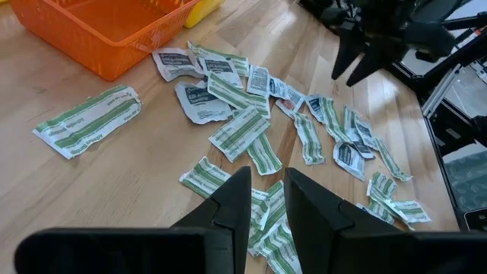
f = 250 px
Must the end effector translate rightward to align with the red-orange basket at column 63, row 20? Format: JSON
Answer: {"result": false}
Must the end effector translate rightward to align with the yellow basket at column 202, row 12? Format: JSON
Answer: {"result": false}
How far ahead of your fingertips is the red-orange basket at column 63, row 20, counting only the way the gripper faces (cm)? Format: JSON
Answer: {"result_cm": 10.3}
